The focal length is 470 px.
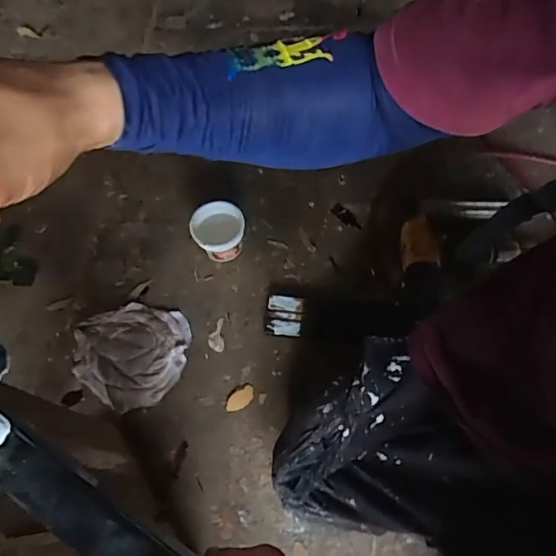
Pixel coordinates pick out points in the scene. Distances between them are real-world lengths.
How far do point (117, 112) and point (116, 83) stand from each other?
0.044ft

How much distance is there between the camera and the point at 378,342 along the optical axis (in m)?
0.560

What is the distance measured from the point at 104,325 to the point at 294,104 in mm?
617

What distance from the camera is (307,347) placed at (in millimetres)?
785

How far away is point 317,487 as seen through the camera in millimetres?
555

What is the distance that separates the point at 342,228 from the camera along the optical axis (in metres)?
0.885

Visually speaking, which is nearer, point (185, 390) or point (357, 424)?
point (357, 424)

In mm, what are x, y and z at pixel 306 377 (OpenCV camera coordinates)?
(47, 164, 772)

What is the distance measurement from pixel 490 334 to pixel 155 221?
65.0 cm

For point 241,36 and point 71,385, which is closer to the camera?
point 71,385

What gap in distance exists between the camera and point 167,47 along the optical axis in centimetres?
114.1

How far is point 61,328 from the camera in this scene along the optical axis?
2.727ft

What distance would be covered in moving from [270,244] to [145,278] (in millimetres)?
237

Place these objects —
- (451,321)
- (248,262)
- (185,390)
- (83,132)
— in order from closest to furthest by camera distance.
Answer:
(83,132)
(451,321)
(185,390)
(248,262)

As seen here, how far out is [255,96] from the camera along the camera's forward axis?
298 millimetres

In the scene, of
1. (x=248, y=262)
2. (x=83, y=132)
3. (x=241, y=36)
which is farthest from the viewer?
(x=241, y=36)

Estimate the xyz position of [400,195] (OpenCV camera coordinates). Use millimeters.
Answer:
(236, -158, 903)

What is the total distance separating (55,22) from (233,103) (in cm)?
113.6

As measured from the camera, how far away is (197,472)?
0.716 metres

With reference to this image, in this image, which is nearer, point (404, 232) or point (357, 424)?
point (357, 424)

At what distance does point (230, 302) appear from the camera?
2.741 feet

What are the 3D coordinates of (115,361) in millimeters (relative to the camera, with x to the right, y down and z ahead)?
(-272, 140, 787)

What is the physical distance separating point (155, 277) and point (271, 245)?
22.2 centimetres
